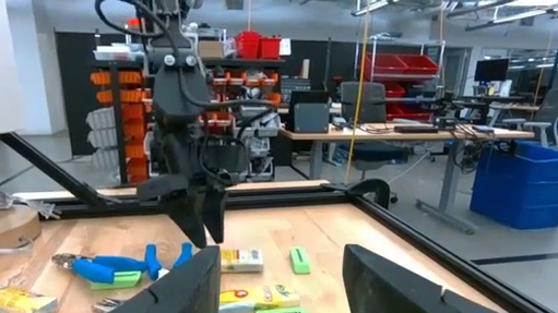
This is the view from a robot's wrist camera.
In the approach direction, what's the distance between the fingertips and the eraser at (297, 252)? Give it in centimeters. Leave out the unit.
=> 34.9
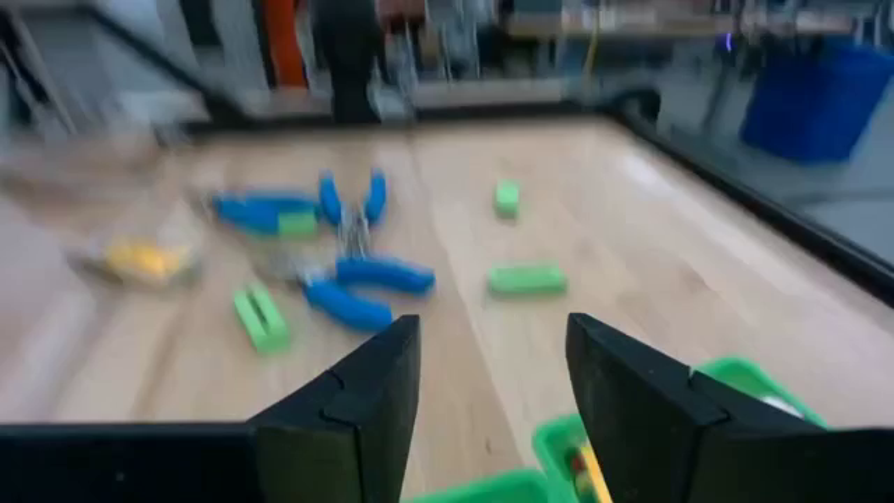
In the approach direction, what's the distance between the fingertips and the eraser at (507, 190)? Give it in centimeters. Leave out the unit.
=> 34.4
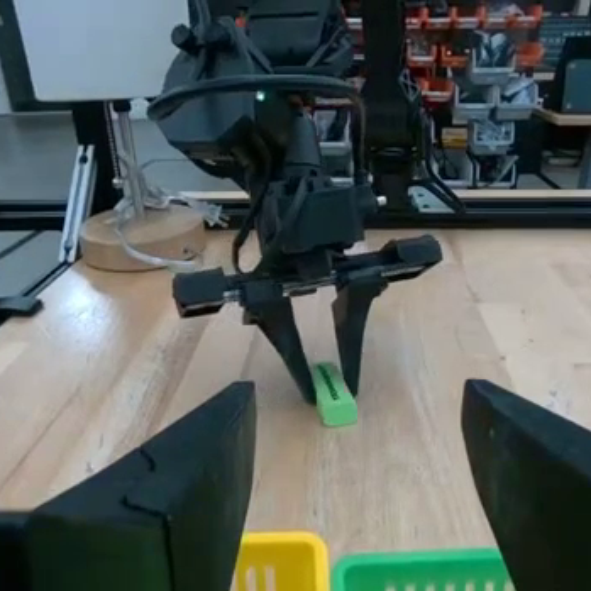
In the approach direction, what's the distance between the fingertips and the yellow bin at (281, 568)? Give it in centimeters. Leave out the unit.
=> 5.6
